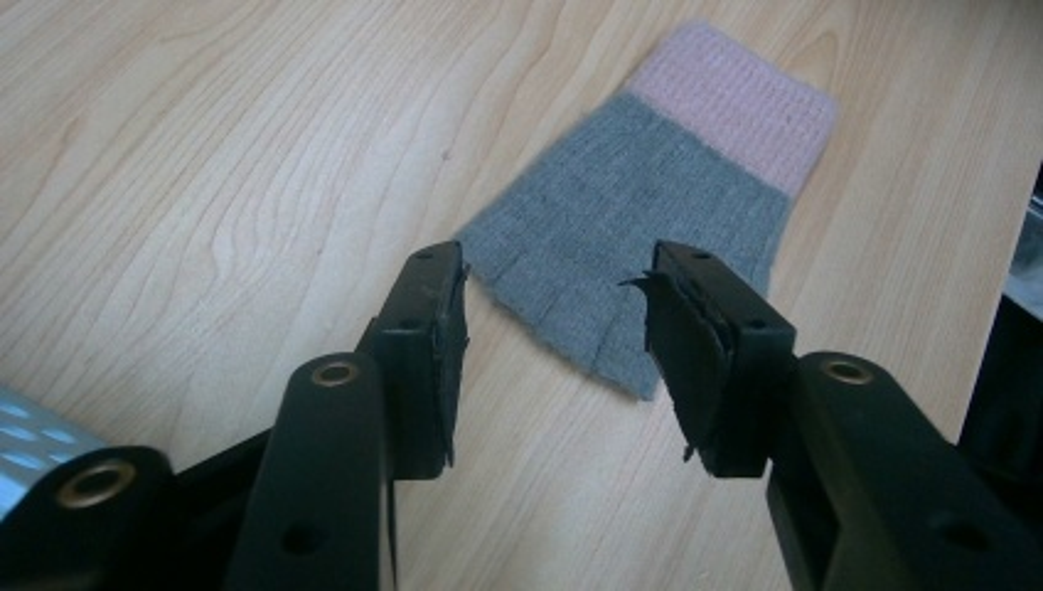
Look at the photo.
Tell me the actual length of the pink cuff. I need it in millimetres. 86mm end to end.
Depth estimate for the grey-and-pink sock, please. I need it in millimetres. I'd estimate 226mm.
